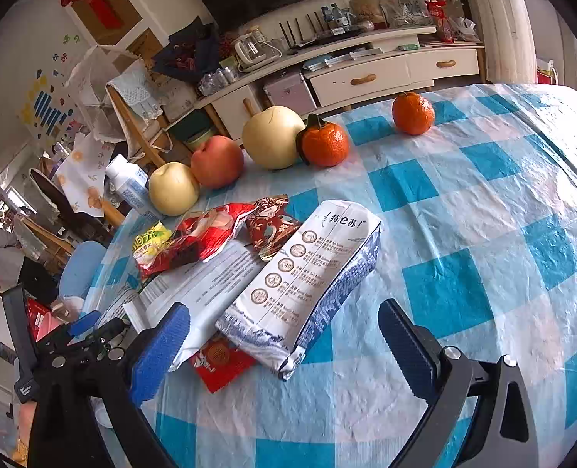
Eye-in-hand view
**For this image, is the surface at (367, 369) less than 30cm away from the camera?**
Yes

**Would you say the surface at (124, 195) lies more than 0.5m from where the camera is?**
No

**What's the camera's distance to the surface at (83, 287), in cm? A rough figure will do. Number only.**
54

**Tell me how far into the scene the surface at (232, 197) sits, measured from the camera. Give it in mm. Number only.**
305

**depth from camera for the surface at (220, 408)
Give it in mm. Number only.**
139

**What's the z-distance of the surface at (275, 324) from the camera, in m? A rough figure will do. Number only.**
0.13

